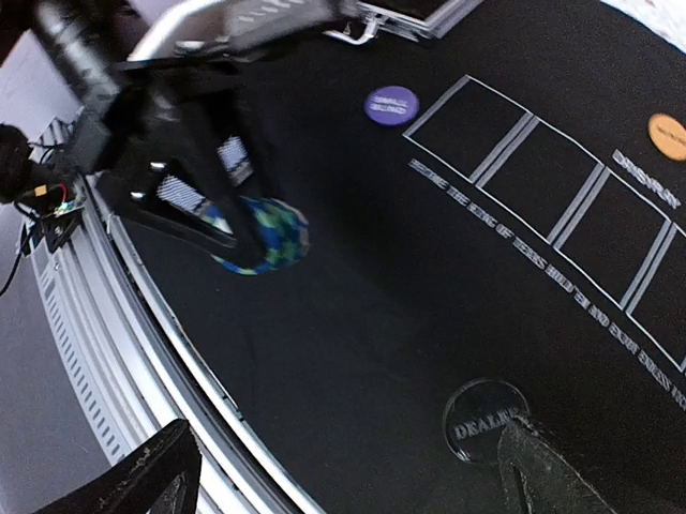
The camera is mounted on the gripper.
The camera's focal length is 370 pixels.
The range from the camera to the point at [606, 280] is 9in.
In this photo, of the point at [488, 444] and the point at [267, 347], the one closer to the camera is the point at [488, 444].
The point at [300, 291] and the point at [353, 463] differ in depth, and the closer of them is the point at [353, 463].
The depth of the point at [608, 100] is 10in.
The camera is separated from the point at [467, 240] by 10in.
